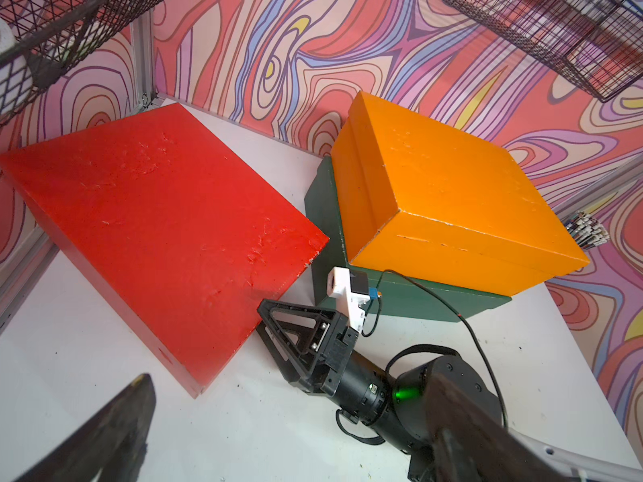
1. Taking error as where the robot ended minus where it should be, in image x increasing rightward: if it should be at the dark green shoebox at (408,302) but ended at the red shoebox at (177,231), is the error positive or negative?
Negative.
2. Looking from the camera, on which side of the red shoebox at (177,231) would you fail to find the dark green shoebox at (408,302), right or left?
Left.
